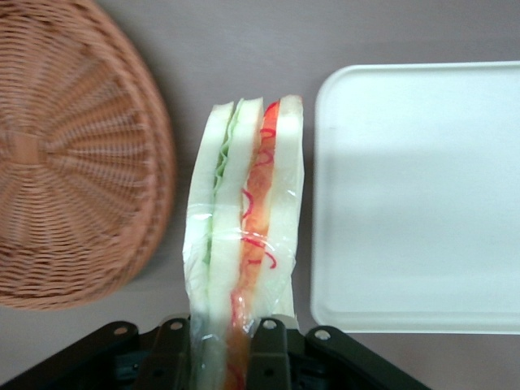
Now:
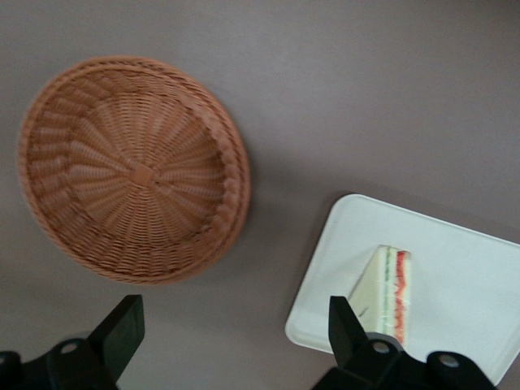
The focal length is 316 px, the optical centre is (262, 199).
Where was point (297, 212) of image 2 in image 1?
hidden
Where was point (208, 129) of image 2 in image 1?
[84, 44]
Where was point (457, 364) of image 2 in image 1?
on the gripper
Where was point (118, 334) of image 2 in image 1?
on the gripper
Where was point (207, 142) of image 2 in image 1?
[92, 66]
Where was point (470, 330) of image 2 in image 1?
out of view
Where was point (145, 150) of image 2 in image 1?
[14, 111]
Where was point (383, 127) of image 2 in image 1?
out of view
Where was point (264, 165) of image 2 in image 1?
[192, 76]
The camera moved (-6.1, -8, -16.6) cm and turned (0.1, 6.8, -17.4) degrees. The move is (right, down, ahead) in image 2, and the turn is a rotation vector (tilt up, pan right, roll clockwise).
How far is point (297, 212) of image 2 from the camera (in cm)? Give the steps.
Same point in image 1: hidden, so can't triangulate
Estimated depth ~ 45.8 cm
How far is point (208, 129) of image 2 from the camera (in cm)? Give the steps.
Same point in image 1: (84, 44)
Lens distortion: small
Corrected for the turn = (84, 44) rotated by (-0.1, -6.8, 17.4) degrees = (92, -21)
Shift in y = -21 - 129 = -150 px
Pixels from centre = -21 - 199 = -220 px
Depth = (focal length * move down - pixels from centre * move ahead) / shift = (316 * (-8) - (-220) * (-16.6)) / (-150) = (-2528 - 3652) / (-150) = -6180 / (-150) = 41.2 cm
